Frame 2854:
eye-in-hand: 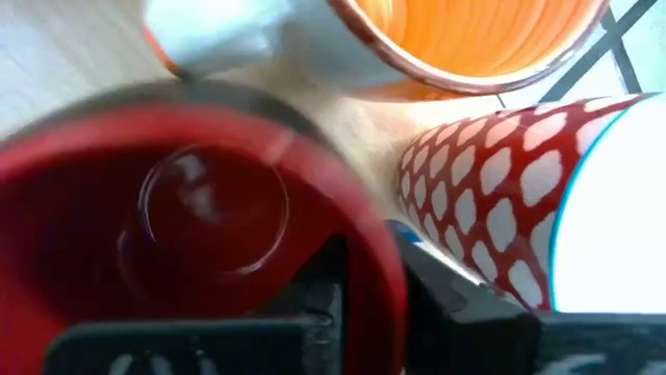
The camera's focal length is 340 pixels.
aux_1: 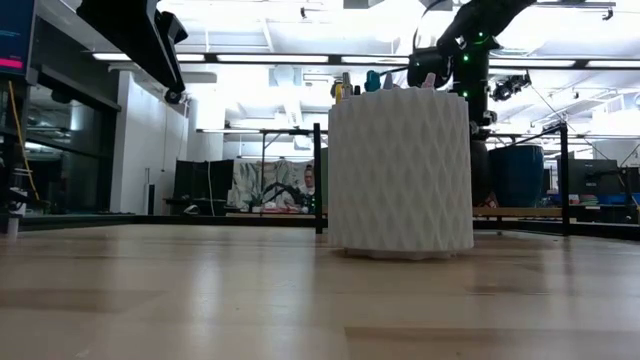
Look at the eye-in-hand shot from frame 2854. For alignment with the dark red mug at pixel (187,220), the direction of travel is left.
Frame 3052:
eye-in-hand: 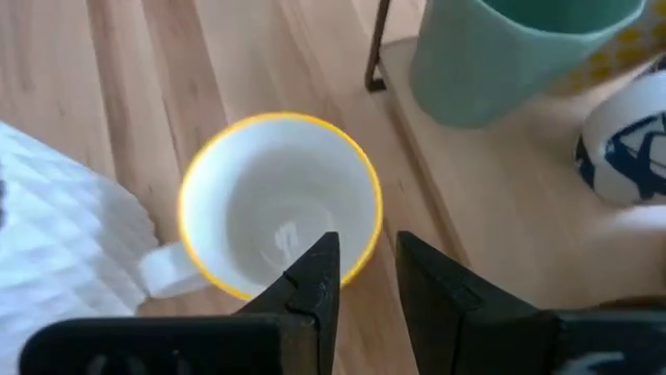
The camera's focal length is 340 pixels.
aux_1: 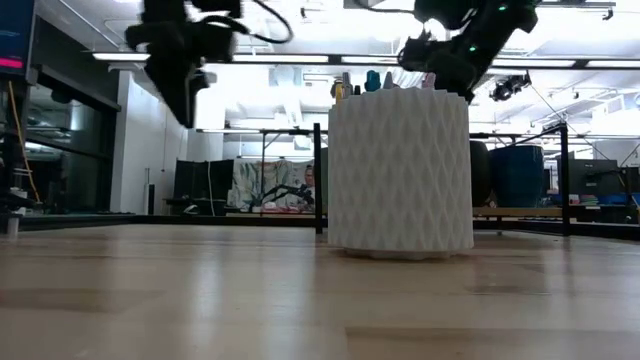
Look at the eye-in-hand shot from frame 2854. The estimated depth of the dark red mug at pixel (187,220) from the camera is 14.6 centimetres.
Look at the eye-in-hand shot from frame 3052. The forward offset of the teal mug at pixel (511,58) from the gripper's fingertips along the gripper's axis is 6.2 centimetres.
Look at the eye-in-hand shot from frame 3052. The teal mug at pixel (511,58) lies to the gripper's right.
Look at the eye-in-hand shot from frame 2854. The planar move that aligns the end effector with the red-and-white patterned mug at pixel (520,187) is 4.3 centimetres to the right and 2.1 centimetres up.
